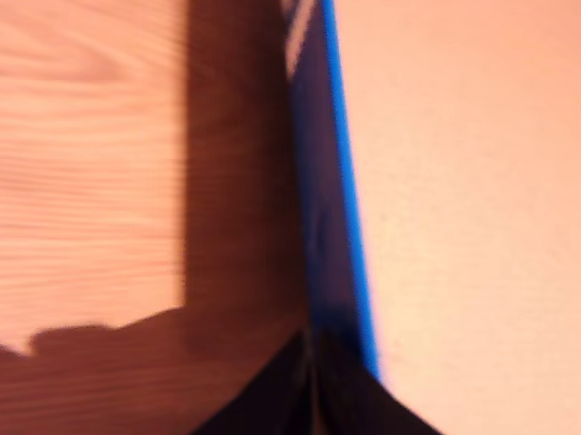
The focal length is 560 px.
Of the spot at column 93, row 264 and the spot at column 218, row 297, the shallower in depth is the spot at column 93, row 264.
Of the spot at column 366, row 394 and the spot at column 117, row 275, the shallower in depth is the spot at column 366, row 394.
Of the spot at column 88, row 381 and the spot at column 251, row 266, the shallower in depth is the spot at column 88, row 381.
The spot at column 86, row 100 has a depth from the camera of 203 millimetres.
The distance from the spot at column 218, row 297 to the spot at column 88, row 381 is 58 millimetres.
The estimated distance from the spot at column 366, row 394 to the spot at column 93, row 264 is 119 millimetres.
